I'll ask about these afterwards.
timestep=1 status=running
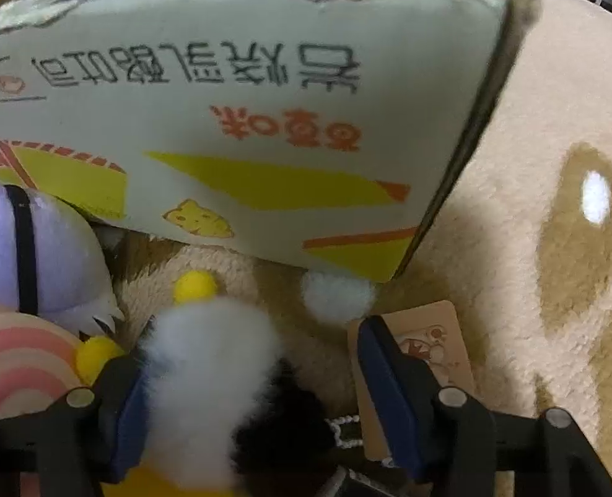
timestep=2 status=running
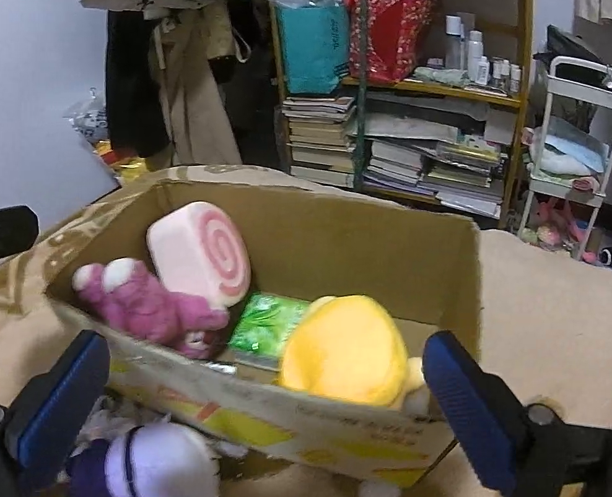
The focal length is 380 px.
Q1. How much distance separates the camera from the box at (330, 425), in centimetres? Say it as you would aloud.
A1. sixteen centimetres

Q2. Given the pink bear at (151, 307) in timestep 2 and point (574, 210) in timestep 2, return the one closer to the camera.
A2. the pink bear at (151, 307) in timestep 2

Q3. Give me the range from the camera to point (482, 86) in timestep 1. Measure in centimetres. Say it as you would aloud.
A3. four centimetres

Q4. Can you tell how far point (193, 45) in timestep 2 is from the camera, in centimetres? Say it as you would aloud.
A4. ninety-seven centimetres

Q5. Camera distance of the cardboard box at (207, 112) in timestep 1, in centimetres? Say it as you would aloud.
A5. six centimetres

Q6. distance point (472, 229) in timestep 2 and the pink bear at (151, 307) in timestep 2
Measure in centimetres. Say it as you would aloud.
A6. twenty centimetres

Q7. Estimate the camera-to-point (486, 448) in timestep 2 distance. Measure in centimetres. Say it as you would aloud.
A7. seven centimetres

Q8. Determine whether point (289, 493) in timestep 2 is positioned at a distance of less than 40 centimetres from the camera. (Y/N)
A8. Y

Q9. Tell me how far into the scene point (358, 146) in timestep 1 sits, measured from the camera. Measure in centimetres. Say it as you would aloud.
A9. six centimetres

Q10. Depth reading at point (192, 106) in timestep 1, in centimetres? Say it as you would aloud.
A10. six centimetres

